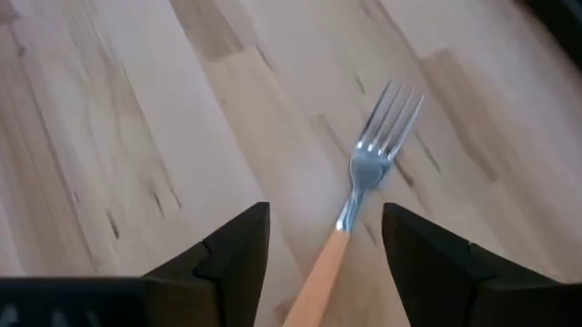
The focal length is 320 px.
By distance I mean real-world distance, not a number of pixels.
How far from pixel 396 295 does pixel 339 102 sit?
0.381 ft

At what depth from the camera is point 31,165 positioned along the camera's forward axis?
184 mm

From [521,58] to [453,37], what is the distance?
0.047 metres

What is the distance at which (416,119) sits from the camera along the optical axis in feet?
0.645

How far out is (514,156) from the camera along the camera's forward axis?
0.626 ft

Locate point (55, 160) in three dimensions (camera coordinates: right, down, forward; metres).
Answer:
(-0.137, -0.002, 0.185)

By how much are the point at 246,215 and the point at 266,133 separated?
104 millimetres

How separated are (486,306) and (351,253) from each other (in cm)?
12.1

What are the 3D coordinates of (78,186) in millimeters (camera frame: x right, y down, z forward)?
(-121, 13, 181)

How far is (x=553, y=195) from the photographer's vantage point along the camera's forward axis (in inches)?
7.26

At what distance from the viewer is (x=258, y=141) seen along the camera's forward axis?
191 mm

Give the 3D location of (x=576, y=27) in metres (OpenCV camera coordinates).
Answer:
(0.188, -0.090, 0.206)

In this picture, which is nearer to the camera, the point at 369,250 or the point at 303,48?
the point at 369,250

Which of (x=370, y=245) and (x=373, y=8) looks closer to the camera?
(x=370, y=245)

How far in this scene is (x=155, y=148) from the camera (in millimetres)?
188

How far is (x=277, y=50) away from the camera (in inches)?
8.21

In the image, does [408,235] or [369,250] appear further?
[369,250]

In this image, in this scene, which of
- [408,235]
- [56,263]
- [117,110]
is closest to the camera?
[408,235]

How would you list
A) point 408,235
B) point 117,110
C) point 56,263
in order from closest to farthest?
point 408,235
point 56,263
point 117,110

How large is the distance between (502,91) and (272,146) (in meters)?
0.153

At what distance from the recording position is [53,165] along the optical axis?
7.26 inches

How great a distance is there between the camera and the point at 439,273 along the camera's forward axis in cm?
7.0
